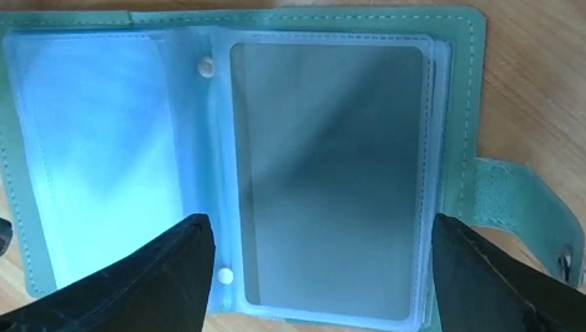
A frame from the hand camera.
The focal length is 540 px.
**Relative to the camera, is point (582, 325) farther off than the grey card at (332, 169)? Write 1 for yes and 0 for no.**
0

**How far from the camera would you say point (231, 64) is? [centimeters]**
15.5cm.

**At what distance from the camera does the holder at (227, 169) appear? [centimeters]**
16.7cm.

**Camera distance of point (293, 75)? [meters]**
0.152m.

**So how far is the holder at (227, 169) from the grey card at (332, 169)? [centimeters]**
3.3cm.

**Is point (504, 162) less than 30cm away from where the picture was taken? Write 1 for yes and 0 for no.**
1

